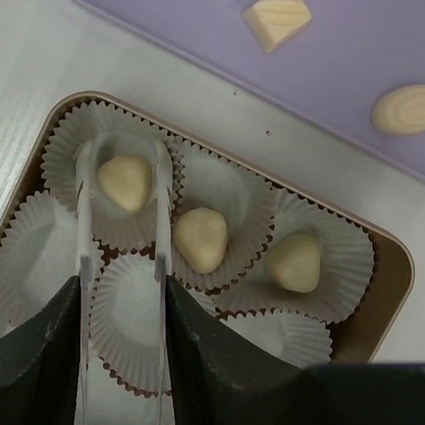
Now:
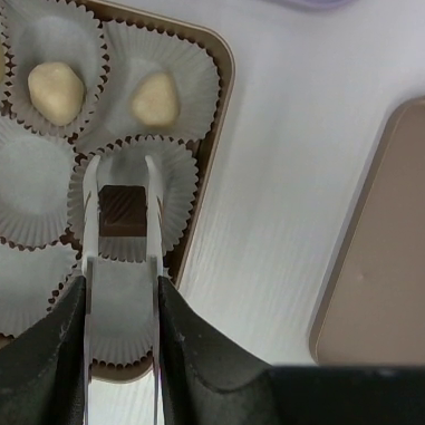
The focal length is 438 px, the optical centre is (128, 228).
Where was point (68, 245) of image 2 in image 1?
hidden
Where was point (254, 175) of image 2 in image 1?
hidden
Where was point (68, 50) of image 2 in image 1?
[221, 196]
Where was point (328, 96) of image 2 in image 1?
out of view
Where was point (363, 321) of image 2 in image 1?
out of view
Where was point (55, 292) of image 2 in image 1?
out of view
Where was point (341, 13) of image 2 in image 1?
out of view
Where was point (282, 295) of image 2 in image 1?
out of view
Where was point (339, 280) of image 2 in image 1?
out of view
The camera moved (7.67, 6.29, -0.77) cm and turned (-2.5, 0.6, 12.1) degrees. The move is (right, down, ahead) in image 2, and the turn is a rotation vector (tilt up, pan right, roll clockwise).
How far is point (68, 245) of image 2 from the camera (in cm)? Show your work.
In image 1: hidden, so can't triangulate
Estimated depth ≈ 24.7 cm
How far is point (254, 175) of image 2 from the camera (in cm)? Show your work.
In image 1: hidden, so can't triangulate
Estimated depth ≈ 27.0 cm
